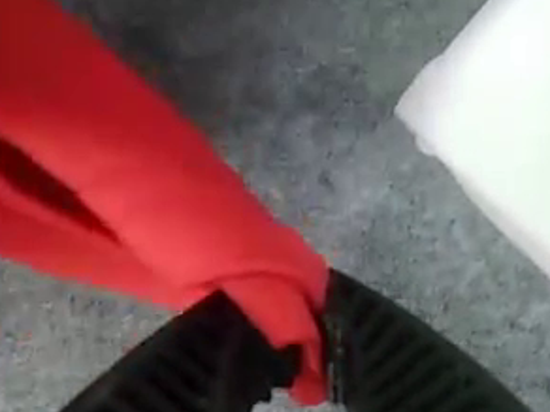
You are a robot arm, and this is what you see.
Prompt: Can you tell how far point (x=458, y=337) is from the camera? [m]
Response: 0.20 m.

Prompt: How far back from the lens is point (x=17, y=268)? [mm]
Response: 204 mm.

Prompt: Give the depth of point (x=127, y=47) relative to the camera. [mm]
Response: 183 mm.

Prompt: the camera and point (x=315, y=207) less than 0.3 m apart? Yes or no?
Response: Yes.

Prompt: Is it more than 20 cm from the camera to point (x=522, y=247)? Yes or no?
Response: No.

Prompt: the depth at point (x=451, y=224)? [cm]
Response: 19 cm.

